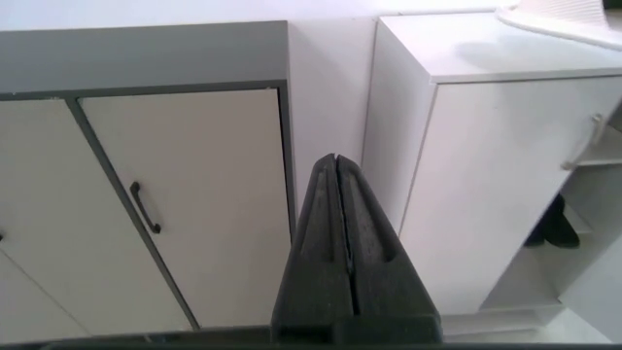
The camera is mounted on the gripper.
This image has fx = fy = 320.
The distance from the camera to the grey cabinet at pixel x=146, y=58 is 46.7 centimeters.
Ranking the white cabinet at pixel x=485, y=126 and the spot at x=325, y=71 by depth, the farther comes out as the spot at x=325, y=71.
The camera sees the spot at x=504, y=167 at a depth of 49.2 centimeters.
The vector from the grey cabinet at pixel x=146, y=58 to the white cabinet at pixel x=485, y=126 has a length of 49.2 centimeters.
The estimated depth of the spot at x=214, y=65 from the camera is 43.2 centimeters.
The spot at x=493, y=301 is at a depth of 86.3 centimeters.
